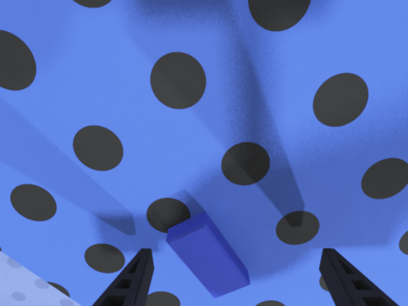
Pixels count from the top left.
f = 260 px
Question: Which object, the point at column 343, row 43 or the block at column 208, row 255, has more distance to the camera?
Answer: the block at column 208, row 255

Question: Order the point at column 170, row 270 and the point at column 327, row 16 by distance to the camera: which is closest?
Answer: the point at column 327, row 16

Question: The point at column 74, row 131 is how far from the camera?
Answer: 4.7 inches

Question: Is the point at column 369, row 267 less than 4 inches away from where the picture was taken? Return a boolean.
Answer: false

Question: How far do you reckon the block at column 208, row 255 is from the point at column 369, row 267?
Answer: 4.0 inches

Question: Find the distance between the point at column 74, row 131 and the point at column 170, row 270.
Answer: 3.9 inches

